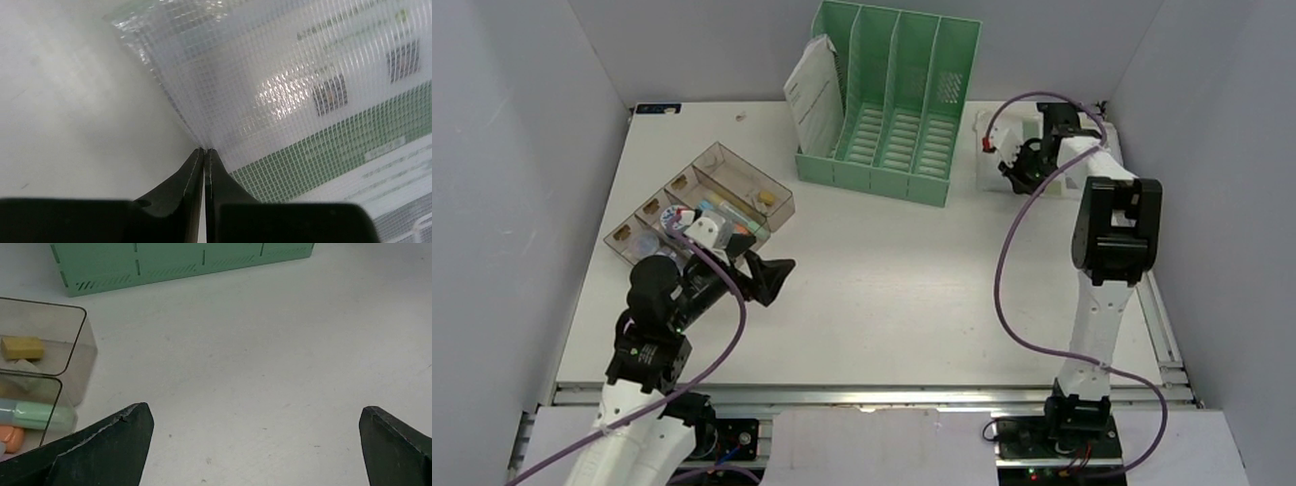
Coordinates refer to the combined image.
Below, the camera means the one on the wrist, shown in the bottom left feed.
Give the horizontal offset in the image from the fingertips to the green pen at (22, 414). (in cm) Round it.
left: 21 centimeters
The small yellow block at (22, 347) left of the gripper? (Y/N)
Y
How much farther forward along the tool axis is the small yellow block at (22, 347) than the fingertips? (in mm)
171 millimeters
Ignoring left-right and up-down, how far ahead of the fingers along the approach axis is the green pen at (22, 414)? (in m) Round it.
0.10 meters
